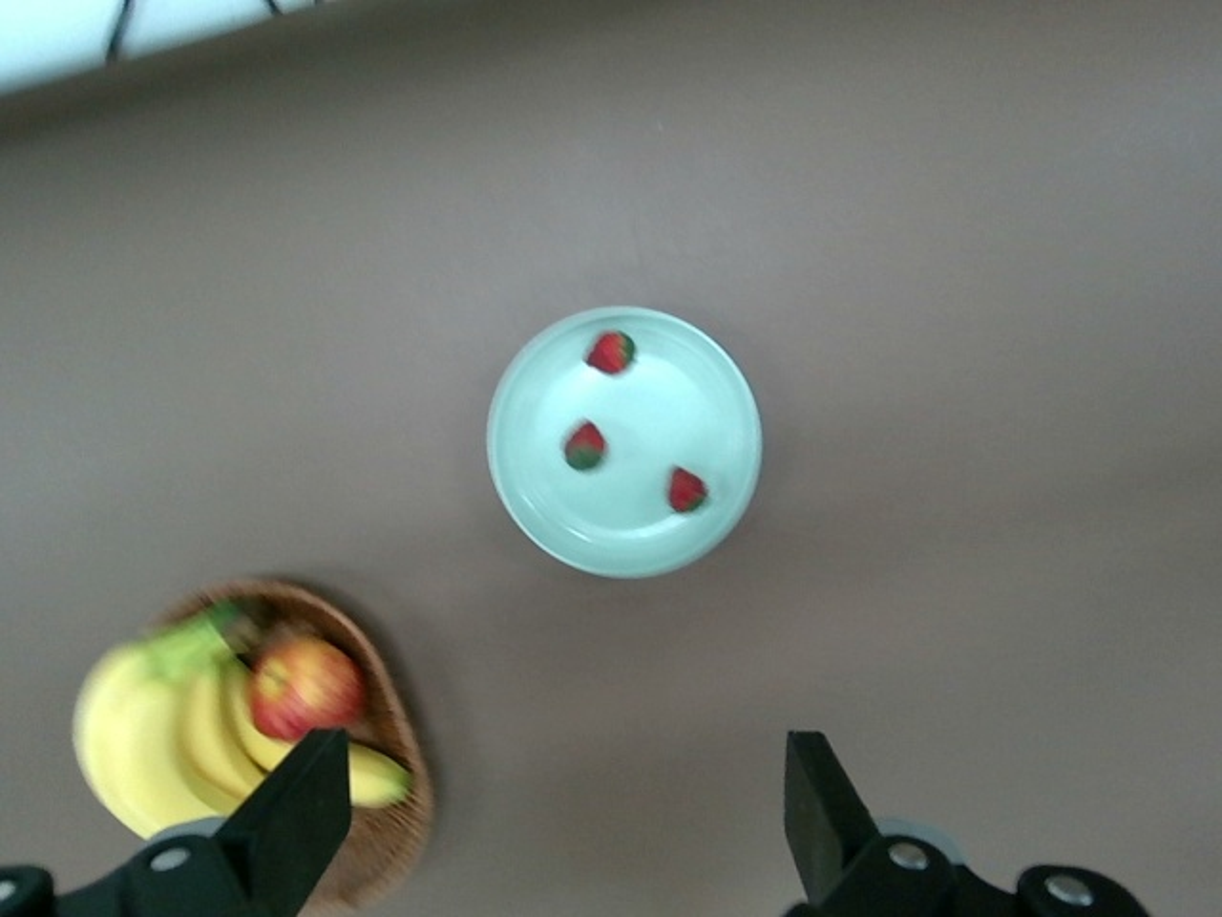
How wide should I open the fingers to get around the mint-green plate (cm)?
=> 20cm
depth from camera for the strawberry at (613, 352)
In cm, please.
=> 55cm
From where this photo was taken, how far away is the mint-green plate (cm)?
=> 56cm
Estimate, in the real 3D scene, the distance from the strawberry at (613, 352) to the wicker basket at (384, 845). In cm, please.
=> 44cm
